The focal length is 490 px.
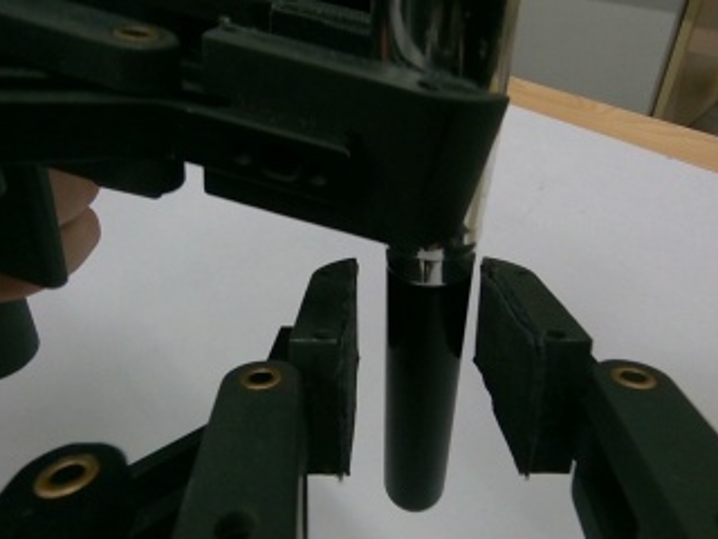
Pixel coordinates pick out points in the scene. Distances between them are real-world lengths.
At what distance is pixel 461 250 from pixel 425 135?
0.034 m

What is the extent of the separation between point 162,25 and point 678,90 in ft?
5.142

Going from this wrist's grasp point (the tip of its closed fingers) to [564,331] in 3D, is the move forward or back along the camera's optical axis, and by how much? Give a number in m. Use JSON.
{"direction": "back", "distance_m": 0.025}

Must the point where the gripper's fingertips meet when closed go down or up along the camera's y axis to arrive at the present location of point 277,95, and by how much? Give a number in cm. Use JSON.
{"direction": "up", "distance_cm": 2.5}

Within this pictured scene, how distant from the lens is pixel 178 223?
36.3 cm

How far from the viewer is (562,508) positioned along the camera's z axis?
18.9cm

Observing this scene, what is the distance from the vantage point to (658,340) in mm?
242

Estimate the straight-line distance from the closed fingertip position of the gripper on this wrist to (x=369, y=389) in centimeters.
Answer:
13.9

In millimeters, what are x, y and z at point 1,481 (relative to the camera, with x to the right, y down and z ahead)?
(-162, 96, 226)

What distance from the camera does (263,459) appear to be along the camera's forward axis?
0.064m

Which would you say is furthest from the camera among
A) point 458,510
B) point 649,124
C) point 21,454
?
point 649,124

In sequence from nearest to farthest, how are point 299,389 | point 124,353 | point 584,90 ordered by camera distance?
point 299,389 → point 124,353 → point 584,90

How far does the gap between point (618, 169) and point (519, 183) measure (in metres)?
0.075

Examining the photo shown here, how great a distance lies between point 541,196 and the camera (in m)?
0.341

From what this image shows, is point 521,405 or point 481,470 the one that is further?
point 481,470

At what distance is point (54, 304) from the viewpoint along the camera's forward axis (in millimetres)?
313

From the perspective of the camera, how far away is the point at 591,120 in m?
0.448

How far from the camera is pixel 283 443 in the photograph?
0.067m

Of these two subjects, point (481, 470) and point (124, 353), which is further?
point (124, 353)

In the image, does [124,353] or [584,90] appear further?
[584,90]

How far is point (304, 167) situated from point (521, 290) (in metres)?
0.065

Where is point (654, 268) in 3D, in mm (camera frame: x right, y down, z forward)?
(174, -1, 279)

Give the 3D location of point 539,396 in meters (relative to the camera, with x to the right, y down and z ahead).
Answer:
(0.033, 0.023, 0.087)

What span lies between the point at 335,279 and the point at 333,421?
0.111 feet

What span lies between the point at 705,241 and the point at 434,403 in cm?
27.8

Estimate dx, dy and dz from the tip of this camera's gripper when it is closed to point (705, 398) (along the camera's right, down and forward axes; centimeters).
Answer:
(14.6, 5.3, 10.4)

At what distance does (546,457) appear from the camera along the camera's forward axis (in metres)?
0.091
